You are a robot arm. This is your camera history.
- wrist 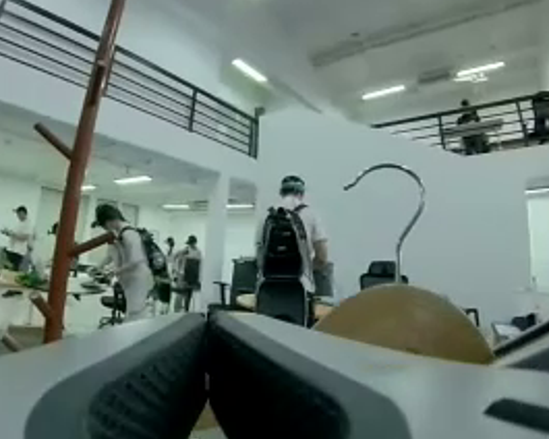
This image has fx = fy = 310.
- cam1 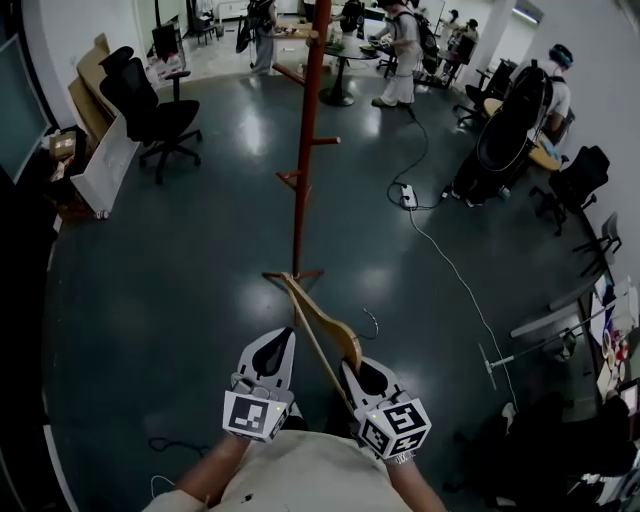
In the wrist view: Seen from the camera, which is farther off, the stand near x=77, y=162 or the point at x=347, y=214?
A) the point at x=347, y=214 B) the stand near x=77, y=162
A)
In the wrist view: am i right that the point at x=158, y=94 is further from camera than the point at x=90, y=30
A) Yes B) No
A)
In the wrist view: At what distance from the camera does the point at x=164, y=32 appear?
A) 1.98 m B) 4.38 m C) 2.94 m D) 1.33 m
B)
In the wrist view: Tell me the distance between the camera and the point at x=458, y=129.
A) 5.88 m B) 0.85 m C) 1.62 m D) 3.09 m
A)
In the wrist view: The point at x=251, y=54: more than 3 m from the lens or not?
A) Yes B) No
A)
